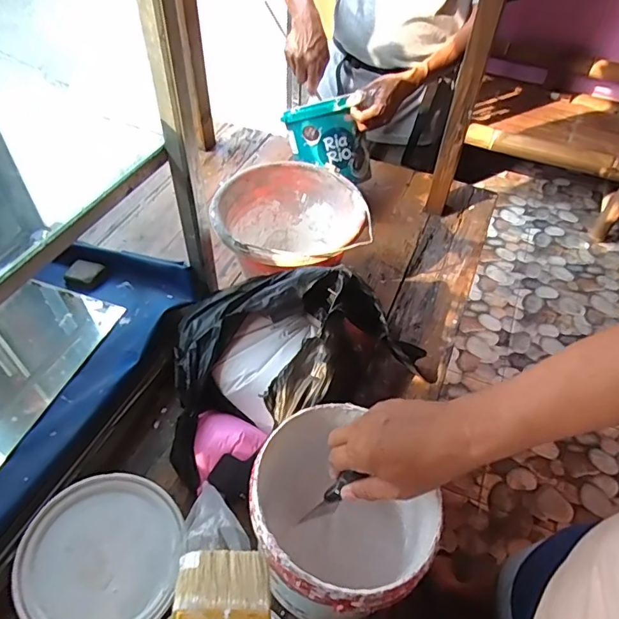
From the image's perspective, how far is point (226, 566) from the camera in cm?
36.0

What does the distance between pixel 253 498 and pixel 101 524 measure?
0.780ft

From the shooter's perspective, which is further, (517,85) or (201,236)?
(517,85)

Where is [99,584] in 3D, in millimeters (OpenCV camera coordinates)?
(-232, 304, 535)

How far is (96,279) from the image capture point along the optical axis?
2.749ft

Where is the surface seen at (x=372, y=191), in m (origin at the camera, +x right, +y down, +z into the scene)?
(0.138, -0.259, 1.060)

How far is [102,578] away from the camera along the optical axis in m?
0.539

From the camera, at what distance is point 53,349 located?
1195mm

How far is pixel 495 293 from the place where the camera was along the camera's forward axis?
1.874 metres

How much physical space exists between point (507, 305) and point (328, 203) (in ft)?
4.021

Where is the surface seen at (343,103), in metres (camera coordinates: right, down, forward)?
(0.062, -0.384, 0.903)

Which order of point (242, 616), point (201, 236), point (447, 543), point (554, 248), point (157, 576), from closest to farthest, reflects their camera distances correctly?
1. point (242, 616)
2. point (157, 576)
3. point (201, 236)
4. point (447, 543)
5. point (554, 248)

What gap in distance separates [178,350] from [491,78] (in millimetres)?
2214

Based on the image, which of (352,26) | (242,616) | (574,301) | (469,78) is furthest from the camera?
(574,301)

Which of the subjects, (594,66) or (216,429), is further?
(594,66)

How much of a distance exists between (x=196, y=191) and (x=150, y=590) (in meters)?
0.477

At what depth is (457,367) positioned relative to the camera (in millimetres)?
1636

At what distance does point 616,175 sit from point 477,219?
127.6 centimetres

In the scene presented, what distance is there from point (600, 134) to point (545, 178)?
352mm

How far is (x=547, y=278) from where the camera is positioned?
6.438 ft

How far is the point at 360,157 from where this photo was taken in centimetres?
94.8

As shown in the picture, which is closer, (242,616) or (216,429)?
(242,616)

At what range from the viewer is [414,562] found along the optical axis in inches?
19.08
